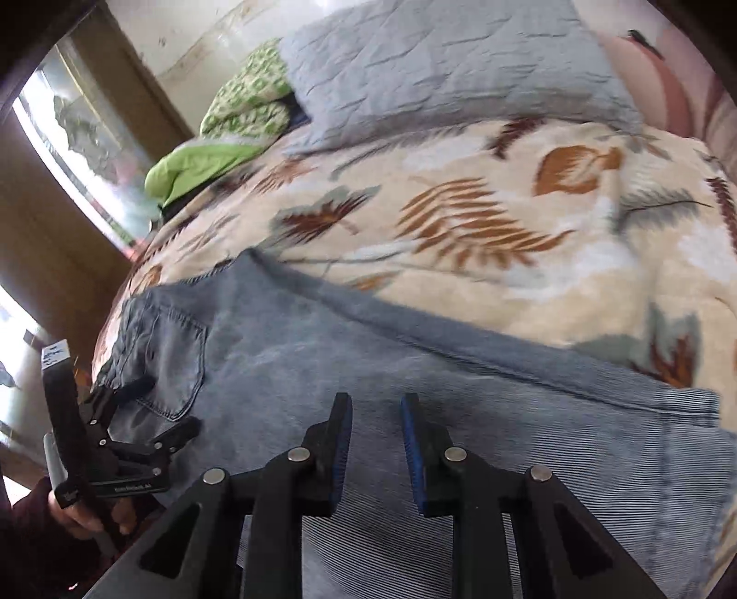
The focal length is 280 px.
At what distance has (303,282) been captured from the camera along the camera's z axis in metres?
0.23

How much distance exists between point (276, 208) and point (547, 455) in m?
0.42

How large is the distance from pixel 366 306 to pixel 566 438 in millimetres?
152

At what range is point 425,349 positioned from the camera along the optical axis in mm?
161

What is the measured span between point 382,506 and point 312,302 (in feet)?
0.51

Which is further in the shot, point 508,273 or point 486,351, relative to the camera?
point 508,273

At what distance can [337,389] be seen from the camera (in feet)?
0.53

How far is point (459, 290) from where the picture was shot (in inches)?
7.64

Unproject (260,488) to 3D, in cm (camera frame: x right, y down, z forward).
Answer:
(-3.0, 4.3, 6.1)

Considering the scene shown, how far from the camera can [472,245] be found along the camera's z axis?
21.5 cm

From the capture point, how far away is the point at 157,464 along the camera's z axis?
5.76 inches

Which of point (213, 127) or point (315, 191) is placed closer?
point (315, 191)

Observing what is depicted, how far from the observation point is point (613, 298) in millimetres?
122

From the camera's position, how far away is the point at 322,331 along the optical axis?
0.644 ft

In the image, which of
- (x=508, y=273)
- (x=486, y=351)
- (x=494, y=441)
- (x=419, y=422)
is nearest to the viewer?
(x=419, y=422)

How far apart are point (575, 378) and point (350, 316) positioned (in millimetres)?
150

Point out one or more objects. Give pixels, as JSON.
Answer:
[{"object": "pillow", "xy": [452, 69]}]

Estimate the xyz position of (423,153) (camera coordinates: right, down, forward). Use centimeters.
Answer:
(6.8, -23.6, 33.2)
